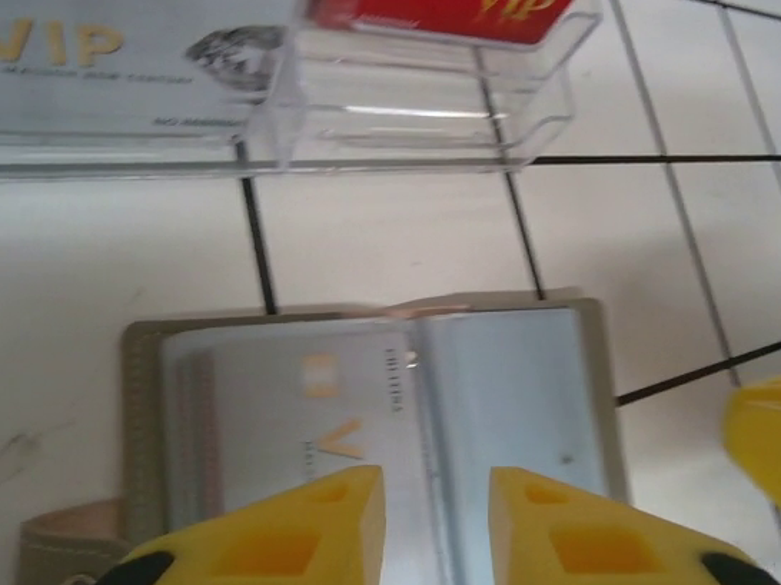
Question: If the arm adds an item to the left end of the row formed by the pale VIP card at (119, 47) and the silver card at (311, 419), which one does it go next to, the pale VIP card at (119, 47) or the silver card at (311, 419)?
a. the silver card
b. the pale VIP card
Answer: b. the pale VIP card

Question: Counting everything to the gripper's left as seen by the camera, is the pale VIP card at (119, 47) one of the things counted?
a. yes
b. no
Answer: a. yes

